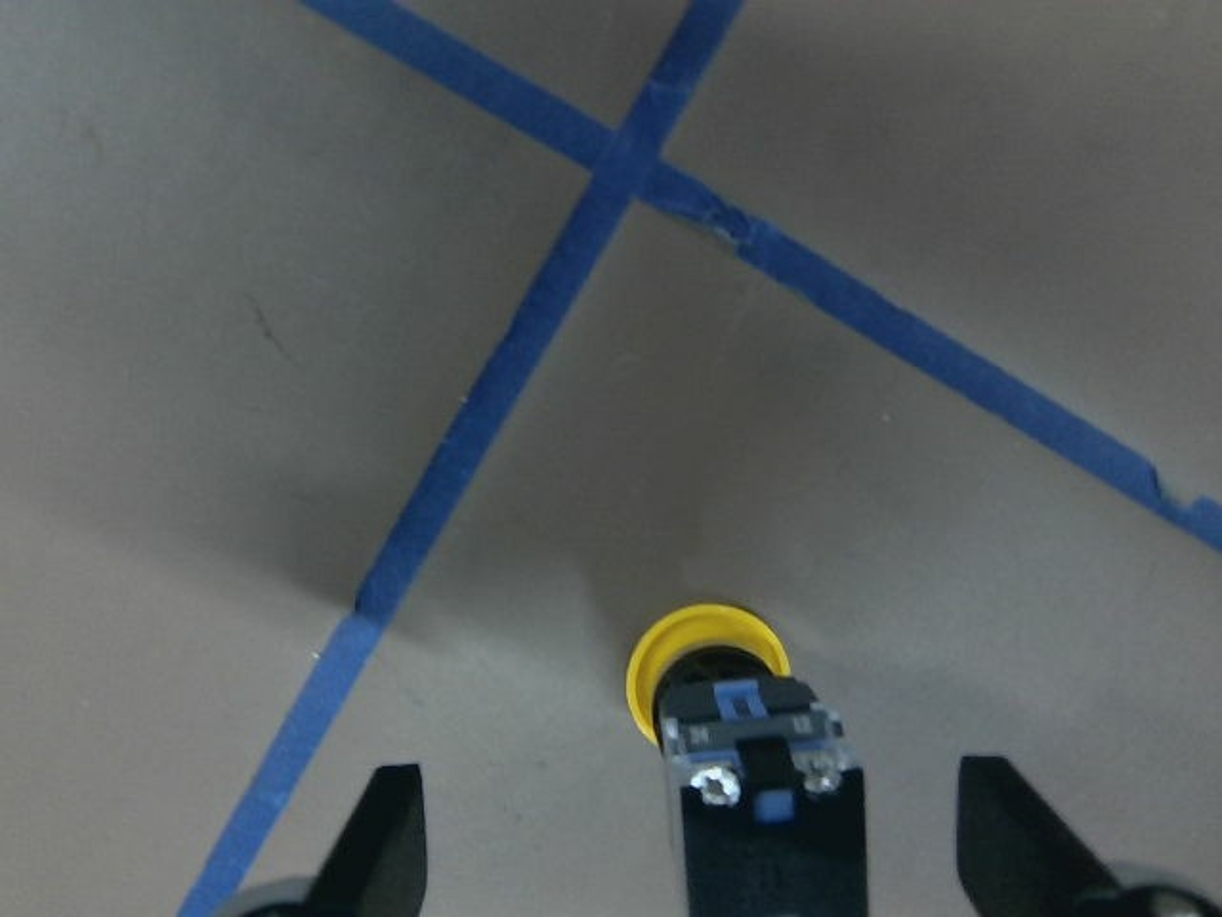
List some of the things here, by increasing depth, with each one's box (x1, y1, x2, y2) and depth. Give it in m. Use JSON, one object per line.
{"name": "blue tape", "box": [304, 0, 613, 168], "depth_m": 0.187}
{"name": "blue tape", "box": [179, 0, 741, 917], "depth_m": 0.194}
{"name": "blue tape", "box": [643, 164, 1222, 550], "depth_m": 0.198}
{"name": "yellow ring", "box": [626, 604, 790, 745], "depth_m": 0.210}

